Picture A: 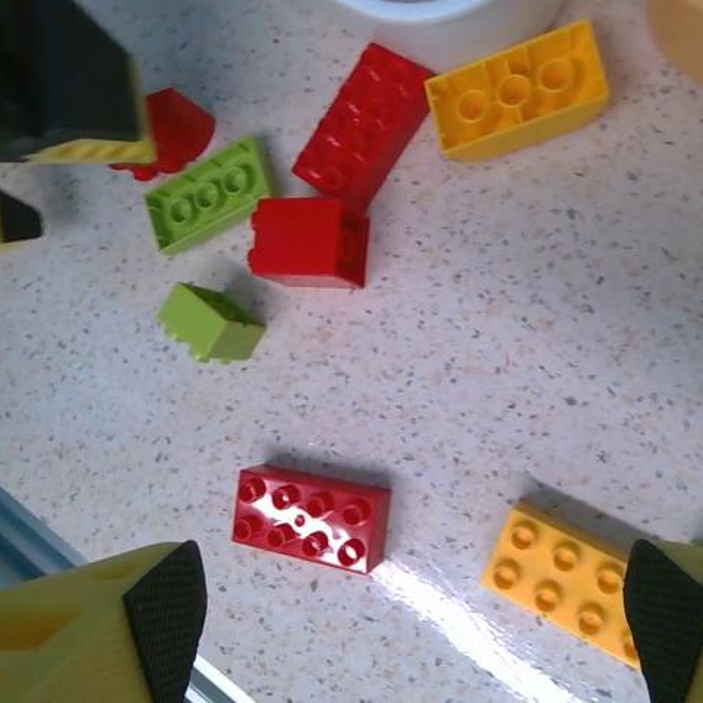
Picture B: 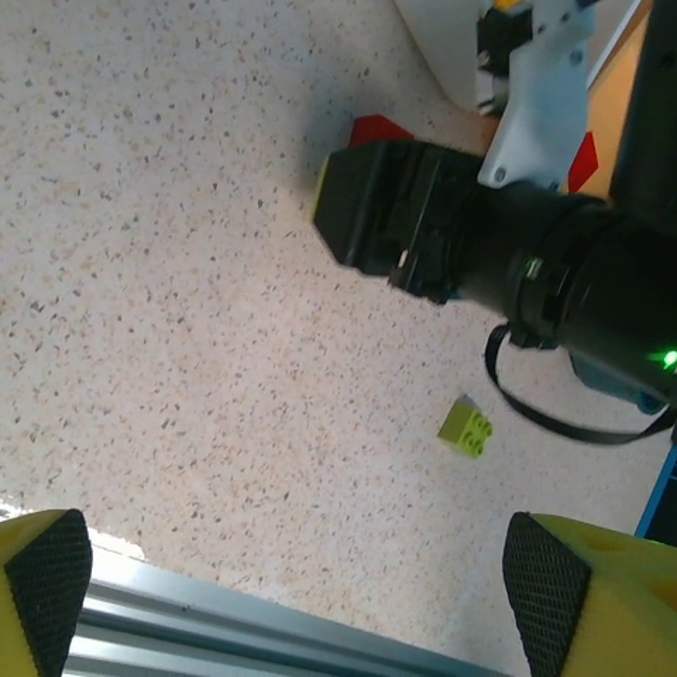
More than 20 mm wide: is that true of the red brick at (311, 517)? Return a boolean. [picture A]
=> True
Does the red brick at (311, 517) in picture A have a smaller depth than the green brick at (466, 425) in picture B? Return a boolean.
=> True
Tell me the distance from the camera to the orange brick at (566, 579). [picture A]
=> 203 mm
